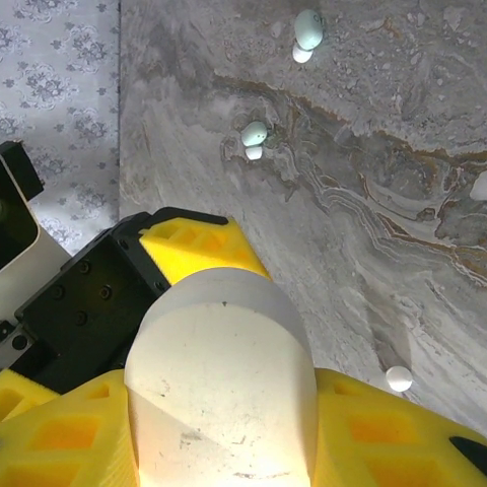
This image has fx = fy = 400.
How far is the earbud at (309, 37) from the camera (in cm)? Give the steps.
Actual span ~ 1.6 cm
Opposite edges: (295, 36), (323, 38)
Apparent span = sqrt((323 - 295)**2 + (38 - 36)**2) = 28 px
Depth = focal length * actual span / apparent span = 400 * 1.6 / 28 = 22.9 cm
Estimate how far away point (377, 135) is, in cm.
20.8
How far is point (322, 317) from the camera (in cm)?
25.8
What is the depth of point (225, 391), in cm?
7.6
